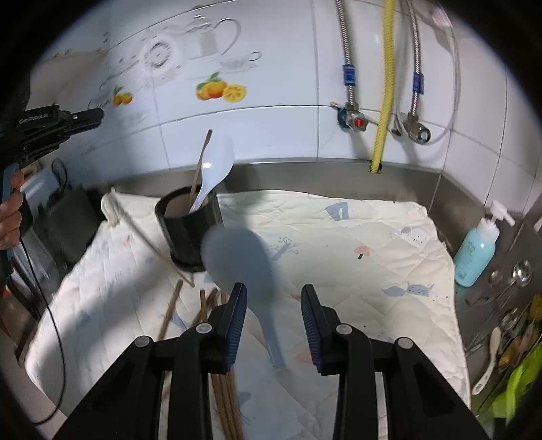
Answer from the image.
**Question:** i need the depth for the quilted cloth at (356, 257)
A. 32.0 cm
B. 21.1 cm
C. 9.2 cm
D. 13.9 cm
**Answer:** A. 32.0 cm

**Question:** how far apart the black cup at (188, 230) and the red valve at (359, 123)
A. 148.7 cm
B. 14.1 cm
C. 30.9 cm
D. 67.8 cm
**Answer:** C. 30.9 cm

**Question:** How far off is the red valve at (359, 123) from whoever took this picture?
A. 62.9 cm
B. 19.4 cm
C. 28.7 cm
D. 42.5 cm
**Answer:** C. 28.7 cm

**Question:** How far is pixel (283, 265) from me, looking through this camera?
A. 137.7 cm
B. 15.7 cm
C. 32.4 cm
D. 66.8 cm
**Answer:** C. 32.4 cm

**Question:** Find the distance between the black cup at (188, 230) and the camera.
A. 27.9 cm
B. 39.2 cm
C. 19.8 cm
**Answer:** A. 27.9 cm

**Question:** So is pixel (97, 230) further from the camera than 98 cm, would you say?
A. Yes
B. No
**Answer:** B. No

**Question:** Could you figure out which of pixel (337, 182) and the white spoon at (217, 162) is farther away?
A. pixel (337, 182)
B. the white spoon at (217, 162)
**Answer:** A. pixel (337, 182)

